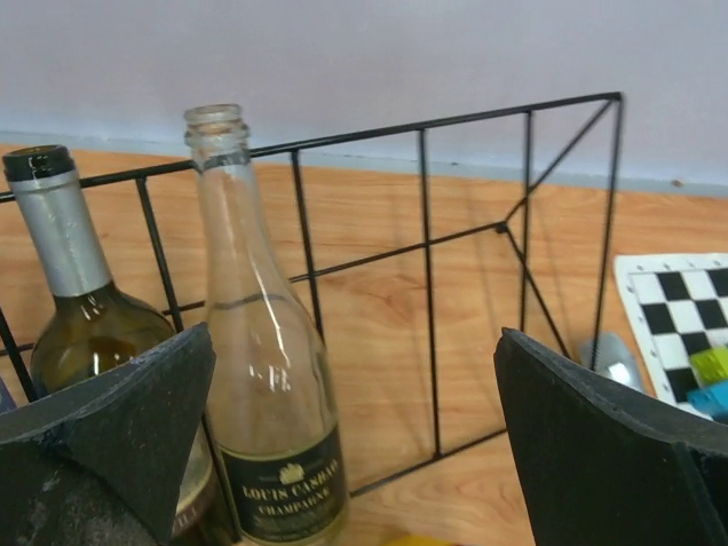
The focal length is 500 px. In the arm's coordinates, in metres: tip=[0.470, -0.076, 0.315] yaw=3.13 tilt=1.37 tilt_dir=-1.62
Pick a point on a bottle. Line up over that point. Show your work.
Bottle: pixel (273, 417)
Where the gripper would land: (302, 434)
Offset right in the image ≈ -0.018 m
Offset up in the image ≈ 0.007 m
Image right, in the arm's axes = (cos(yaw), sin(yaw)) = (cos(3.13), sin(3.13)) = (-1.000, 0.012)
Image up, in the arm's axes = (-sin(yaw), cos(yaw)) = (-0.012, -1.000)
Move = offset right · image right + offset up · image up = -0.018 · (-1.000, 0.012) + 0.007 · (-0.012, -1.000) = (0.018, -0.007) m
Target = tip + move = (0.470, -0.076) + (0.018, -0.007) = (0.488, -0.083) m
Distance to move = √(0.018² + (-0.007)²) = 0.019 m
Already lined up (within 0.02 m)? 0.019 < 0.02, so yes
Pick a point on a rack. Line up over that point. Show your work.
Rack: pixel (421, 126)
Where the gripper would land: (302, 434)
Offset right in the image ≈ 0.056 m
Offset up in the image ≈ 0.175 m
Image right, in the arm's axes = (cos(yaw), sin(yaw)) = (cos(3.13), sin(3.13)) = (-1.000, 0.012)
Image up, in the arm's axes = (-sin(yaw), cos(yaw)) = (-0.012, -1.000)
Move = offset right · image right + offset up · image up = 0.056 · (-1.000, 0.012) + 0.175 · (-0.012, -1.000) = (-0.058, -0.174) m
Target = tip + move = (0.470, -0.076) + (-0.058, -0.174) = (0.412, -0.250) m
Distance to move = √((-0.058)² + (-0.174)²) = 0.183 m
Already lined up (within 0.02 m)? 0.183 ≥ 0.02, so no
